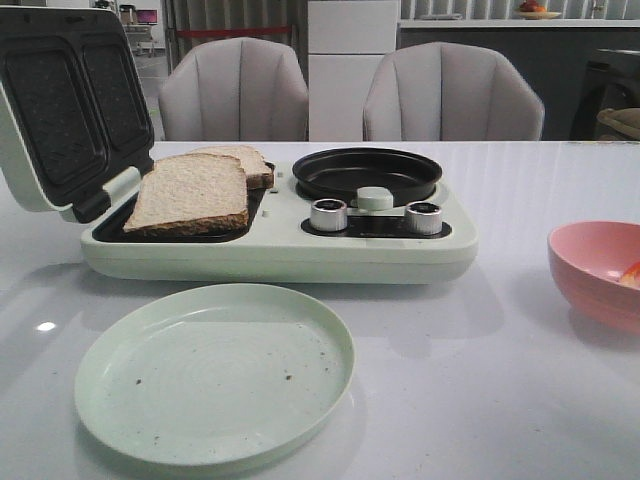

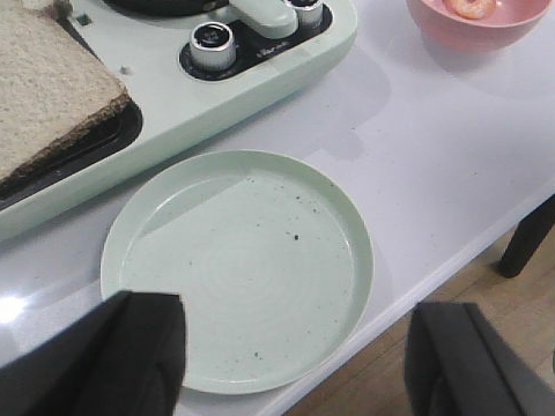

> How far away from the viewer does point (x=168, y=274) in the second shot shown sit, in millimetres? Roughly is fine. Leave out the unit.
400
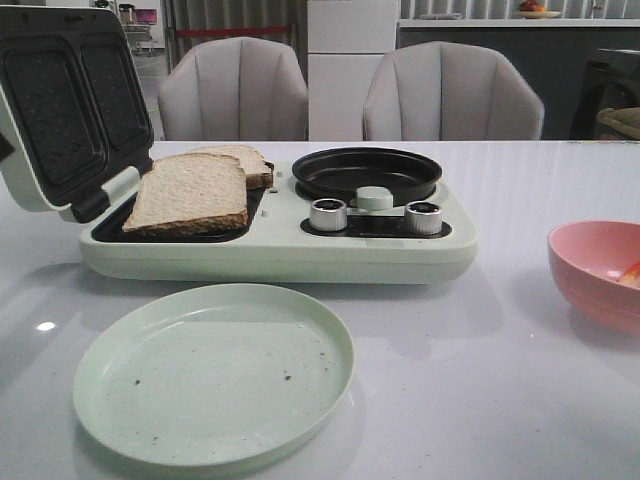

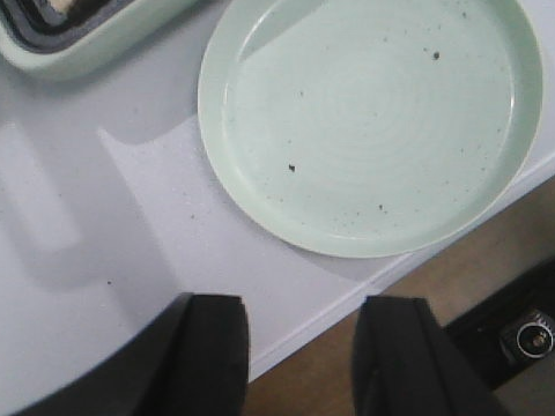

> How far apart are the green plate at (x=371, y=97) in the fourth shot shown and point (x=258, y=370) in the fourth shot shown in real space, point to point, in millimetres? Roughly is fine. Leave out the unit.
167
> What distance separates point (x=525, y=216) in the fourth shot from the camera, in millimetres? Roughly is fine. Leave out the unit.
1013
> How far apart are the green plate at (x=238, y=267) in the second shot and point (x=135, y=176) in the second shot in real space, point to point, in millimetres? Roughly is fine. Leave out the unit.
115
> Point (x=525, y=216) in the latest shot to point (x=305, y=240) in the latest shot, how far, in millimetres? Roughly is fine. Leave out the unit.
831
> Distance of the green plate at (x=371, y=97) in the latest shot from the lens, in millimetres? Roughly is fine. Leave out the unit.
318
